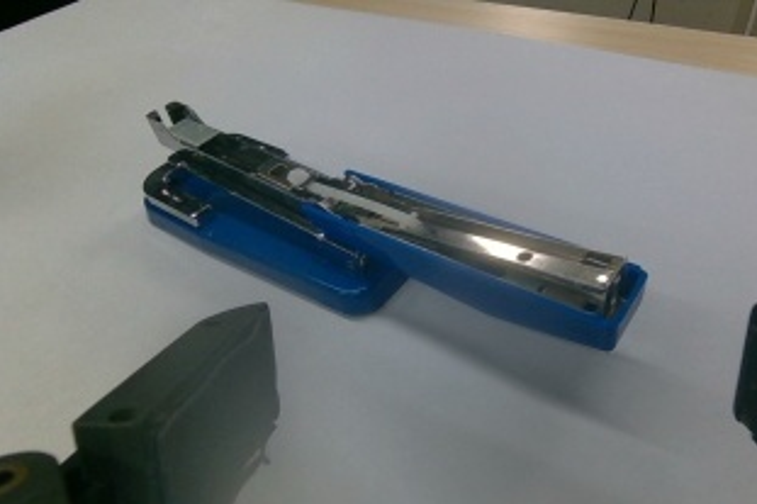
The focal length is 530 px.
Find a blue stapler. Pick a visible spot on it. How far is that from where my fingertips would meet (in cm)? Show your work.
Where the fingertips would meet: pixel (498, 322), depth ≈ 11.2 cm
Blue stapler: pixel (344, 234), depth ≈ 17.8 cm
Forward = object depth - fingertip depth = 17.8 - 11.2 = 6.6 cm
Right of the fingertips ≈ -4.7 cm
Down from the fingertips ≈ -2.5 cm
Total distance = √(forward² + right² + down²) = √(6.6² + (-4.7)² + (-2.5)²) = 8.5 cm
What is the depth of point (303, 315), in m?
0.191
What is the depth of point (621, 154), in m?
0.240
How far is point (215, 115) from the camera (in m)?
0.300
